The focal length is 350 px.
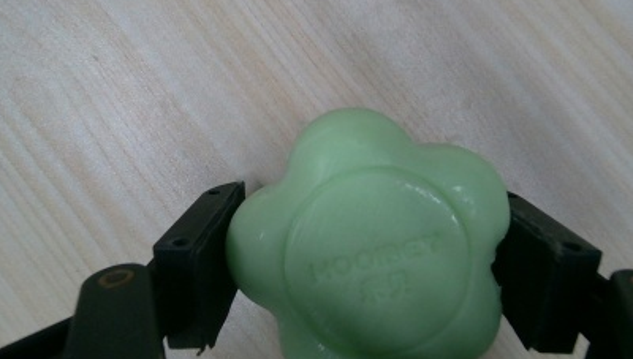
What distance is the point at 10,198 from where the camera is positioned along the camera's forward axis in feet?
0.35

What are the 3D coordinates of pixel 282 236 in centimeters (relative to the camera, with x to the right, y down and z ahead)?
(-0.6, 1.1, 6.6)

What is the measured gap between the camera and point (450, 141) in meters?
0.10

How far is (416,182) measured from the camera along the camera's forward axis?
0.06m

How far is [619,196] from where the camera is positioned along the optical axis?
103mm

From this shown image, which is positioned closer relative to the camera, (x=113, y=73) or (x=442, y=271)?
(x=442, y=271)

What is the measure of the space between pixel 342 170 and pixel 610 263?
9.9cm

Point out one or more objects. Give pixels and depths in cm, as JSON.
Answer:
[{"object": "green soap", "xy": [367, 250], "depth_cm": 6.1}]

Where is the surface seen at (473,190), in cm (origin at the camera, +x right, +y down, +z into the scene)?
(3.0, 0.2, 6.5)

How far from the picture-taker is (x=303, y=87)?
0.341 ft

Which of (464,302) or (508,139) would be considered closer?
(464,302)

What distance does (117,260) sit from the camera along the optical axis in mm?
107

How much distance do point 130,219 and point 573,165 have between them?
0.14 meters

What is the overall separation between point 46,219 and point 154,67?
5.8 cm

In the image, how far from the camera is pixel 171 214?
0.11 m

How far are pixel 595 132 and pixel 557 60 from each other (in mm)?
25

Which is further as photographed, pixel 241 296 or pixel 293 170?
pixel 241 296

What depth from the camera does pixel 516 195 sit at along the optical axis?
3.84 inches
